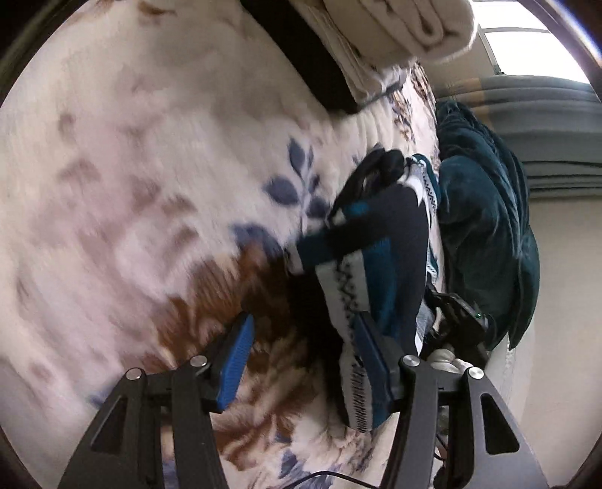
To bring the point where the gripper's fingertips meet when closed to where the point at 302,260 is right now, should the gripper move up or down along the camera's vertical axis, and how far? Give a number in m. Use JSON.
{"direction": "up", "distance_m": 0.032}

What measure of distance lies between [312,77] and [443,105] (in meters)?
0.87

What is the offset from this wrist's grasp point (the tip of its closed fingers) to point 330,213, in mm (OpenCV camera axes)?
(21, -66, 40)

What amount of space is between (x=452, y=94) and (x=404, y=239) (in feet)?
4.97

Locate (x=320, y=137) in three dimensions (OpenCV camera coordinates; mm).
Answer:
(15, -96, 168)

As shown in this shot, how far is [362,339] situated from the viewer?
0.331 feet

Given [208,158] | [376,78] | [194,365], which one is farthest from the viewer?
[376,78]

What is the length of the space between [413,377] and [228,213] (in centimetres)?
10.9

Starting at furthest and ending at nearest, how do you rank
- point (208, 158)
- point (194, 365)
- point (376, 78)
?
1. point (376, 78)
2. point (208, 158)
3. point (194, 365)

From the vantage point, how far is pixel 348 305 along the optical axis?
12.0cm

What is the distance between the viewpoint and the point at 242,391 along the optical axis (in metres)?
0.11

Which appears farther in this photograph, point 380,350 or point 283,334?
point 283,334

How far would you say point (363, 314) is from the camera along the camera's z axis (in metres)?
0.11

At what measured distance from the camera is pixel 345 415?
0.17 m

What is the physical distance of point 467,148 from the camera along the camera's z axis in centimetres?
49.8

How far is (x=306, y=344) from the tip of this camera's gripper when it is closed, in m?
0.03

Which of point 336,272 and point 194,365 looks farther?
point 336,272

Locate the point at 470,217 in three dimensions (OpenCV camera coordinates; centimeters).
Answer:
(40.9, -9.1, 44.0)

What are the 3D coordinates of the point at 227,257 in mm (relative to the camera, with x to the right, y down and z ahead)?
(-37, 1, 108)

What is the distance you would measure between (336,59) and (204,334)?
0.22m

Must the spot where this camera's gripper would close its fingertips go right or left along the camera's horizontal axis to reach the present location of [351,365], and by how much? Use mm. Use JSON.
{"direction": "right", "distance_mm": 34}

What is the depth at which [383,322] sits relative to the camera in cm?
11.9

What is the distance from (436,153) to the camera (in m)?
0.53

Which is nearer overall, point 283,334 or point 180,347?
point 180,347

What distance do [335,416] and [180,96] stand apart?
271 mm

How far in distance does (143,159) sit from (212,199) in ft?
0.13

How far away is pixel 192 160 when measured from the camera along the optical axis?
95mm
